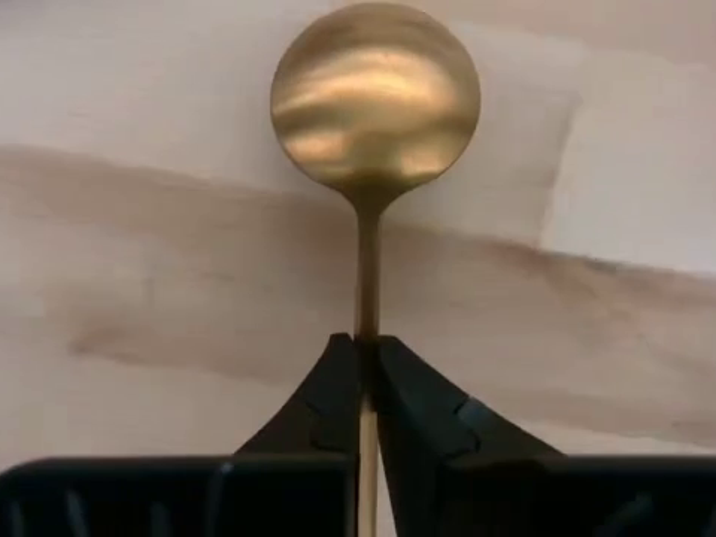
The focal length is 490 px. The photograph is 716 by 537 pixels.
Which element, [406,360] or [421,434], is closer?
[421,434]

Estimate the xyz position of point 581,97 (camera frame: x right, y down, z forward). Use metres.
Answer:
(0.049, -0.037, 0.109)

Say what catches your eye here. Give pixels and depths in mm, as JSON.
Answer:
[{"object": "gold spoon", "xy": [373, 91], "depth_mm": 91}]

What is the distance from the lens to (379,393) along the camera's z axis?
0.313ft

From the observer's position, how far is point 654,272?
12.0 centimetres

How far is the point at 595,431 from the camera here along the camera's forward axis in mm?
131

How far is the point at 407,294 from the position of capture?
0.12m

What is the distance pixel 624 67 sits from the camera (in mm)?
108

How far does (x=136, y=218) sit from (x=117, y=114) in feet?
0.08

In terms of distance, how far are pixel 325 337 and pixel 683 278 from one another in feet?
0.29

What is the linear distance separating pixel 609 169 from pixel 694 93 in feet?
0.07

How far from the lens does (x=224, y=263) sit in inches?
4.54

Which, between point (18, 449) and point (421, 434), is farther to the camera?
point (18, 449)

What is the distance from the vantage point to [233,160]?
109mm

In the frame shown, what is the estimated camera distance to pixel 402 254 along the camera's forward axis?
4.59 inches

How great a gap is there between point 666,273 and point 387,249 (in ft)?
0.22

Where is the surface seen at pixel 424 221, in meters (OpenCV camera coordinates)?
(0.015, -0.011, 0.115)
